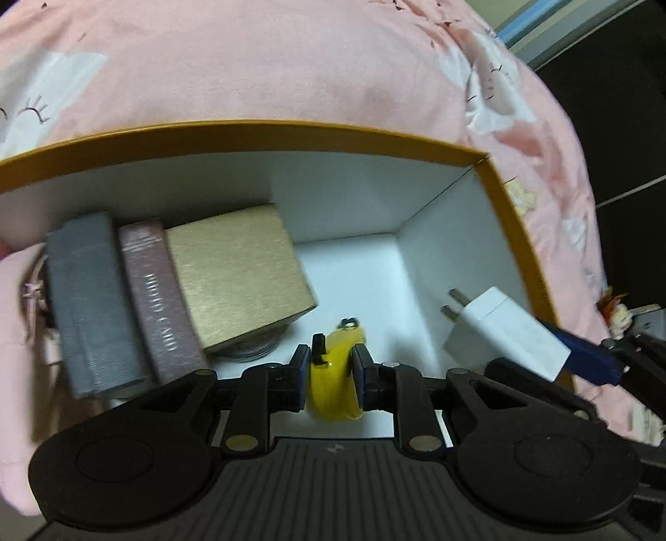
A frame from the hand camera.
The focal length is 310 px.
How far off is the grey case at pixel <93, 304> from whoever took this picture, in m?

0.094 meters

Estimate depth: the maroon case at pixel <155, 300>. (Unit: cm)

12.1 centimeters

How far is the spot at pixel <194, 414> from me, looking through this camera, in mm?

69 millimeters

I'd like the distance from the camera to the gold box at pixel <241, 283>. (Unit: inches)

5.6 inches

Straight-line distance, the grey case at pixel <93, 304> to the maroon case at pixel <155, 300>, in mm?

31 millimeters

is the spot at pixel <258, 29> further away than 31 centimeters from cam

no

